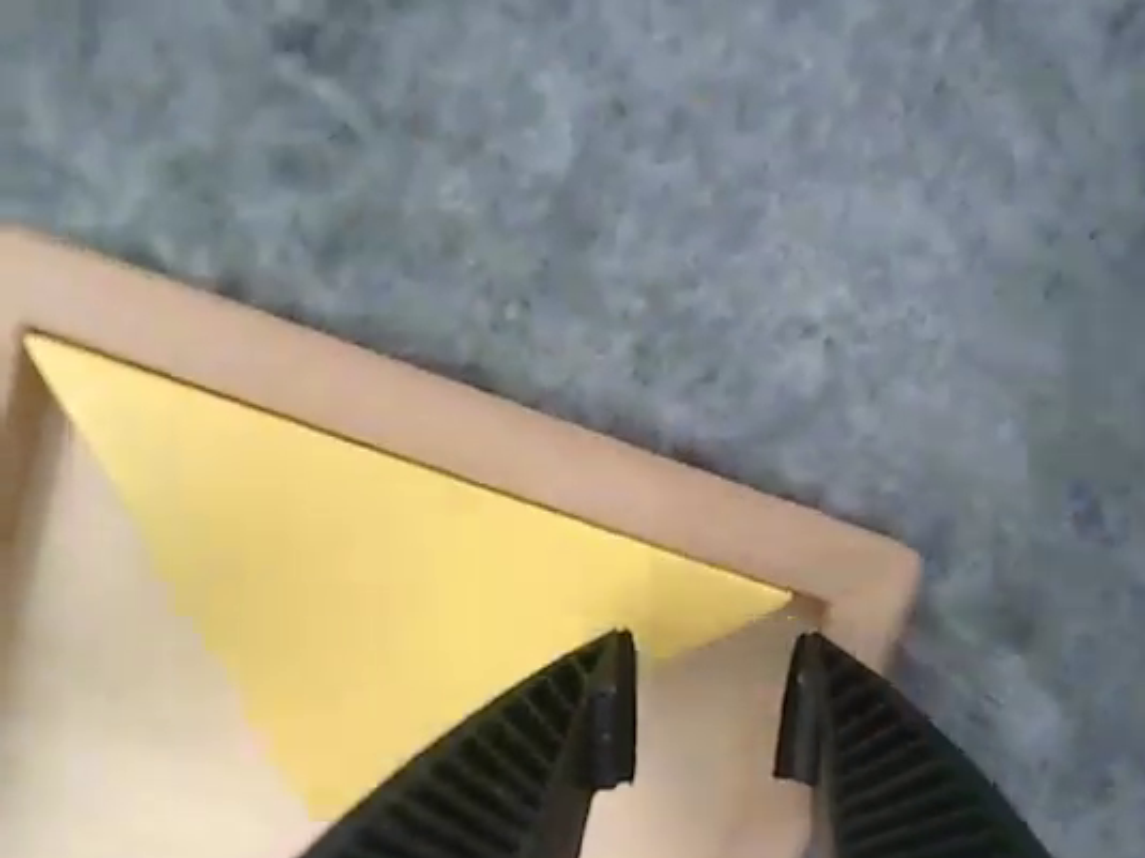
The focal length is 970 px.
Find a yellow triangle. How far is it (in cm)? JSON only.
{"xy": [373, 593], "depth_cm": 12.8}
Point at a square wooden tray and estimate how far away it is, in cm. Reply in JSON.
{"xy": [150, 814], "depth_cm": 13.8}
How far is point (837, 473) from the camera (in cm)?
13.4
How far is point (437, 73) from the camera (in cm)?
12.2
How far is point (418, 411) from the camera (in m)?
0.126
